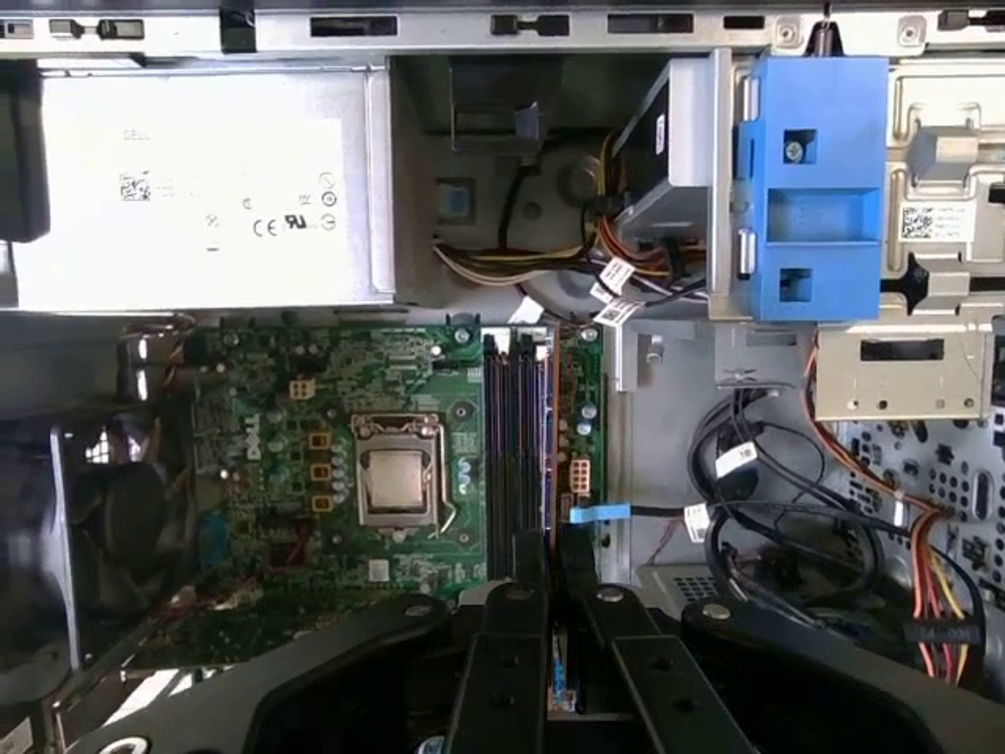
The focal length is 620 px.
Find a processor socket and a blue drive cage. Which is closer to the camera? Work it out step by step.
Processor socket: at (399, 446), depth ≈ 35.7 cm
Blue drive cage: at (811, 150), depth ≈ 19.7 cm
Compare the depths: 19.7 < 35.7
Closer to the camera: blue drive cage
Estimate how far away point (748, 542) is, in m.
0.366
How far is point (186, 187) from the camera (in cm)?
20.6
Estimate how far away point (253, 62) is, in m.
0.200
